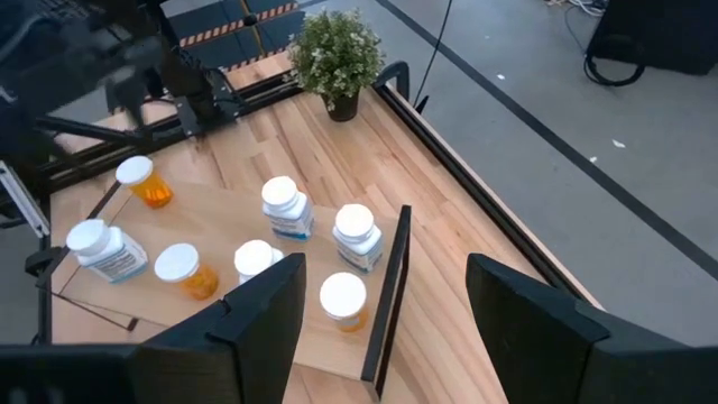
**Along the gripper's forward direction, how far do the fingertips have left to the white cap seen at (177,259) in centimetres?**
The forward distance from the fingertips along the gripper's pointing direction to the white cap seen at (177,259) is 24 cm.

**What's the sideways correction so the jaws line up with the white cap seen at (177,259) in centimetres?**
Lining my fingers up with the white cap seen at (177,259) takes a sideways move of 20 cm to the left.

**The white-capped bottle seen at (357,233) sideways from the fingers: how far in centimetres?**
Lining my fingers up with the white-capped bottle seen at (357,233) takes a sideways move of 1 cm to the left.

